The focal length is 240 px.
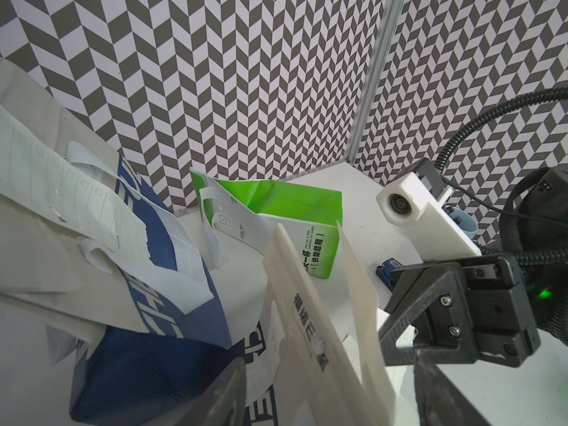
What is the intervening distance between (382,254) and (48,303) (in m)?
0.51

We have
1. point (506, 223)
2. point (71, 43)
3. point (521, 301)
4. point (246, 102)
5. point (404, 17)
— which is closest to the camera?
point (521, 301)

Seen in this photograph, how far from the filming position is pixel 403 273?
7.41 inches

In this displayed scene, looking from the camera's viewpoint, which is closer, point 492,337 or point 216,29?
point 492,337

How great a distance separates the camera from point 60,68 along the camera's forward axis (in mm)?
343

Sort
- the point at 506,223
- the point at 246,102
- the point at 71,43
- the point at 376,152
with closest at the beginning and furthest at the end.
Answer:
the point at 506,223 < the point at 71,43 < the point at 246,102 < the point at 376,152

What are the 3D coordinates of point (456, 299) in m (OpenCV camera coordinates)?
(0.125, 0.058, 0.152)

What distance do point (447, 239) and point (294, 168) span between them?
55.1cm

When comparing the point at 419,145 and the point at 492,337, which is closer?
the point at 492,337

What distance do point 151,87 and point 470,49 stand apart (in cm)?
65.1

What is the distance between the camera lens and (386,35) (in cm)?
62.3

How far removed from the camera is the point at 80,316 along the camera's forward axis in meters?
0.13

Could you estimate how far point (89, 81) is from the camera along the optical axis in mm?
362

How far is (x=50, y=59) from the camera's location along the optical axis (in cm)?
33.5

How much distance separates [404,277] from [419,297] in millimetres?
31

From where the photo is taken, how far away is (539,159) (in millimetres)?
460

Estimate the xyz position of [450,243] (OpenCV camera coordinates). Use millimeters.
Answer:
(133, 23, 172)

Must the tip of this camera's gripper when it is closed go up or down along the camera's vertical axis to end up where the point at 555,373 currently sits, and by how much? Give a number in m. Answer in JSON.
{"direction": "down", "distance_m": 0.203}

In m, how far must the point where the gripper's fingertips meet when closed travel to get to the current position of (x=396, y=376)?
0.10

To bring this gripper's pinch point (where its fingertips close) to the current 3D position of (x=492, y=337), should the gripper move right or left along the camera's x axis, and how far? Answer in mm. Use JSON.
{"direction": "right", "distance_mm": 127}

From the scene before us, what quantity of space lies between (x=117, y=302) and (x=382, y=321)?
166 mm

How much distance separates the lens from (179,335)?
175 millimetres

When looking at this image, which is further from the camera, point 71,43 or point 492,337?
point 71,43

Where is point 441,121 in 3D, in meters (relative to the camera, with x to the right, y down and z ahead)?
(0.421, -0.227, 0.592)

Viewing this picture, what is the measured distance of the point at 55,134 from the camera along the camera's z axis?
20.2cm

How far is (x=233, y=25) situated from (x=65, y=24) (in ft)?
0.68

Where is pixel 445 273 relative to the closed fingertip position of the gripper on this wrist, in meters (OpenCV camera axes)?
(0.102, -0.016, 0.064)
